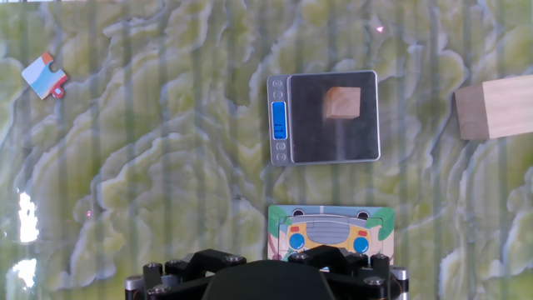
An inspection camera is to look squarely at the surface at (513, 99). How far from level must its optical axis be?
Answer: 89 deg.
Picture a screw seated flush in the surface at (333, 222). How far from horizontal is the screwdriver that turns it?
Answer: 87 deg.
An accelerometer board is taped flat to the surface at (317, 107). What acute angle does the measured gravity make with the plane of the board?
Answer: 88 deg.
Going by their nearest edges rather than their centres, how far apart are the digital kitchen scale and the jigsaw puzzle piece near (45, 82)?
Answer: 23.3 centimeters.
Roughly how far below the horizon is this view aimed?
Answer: 90 deg.
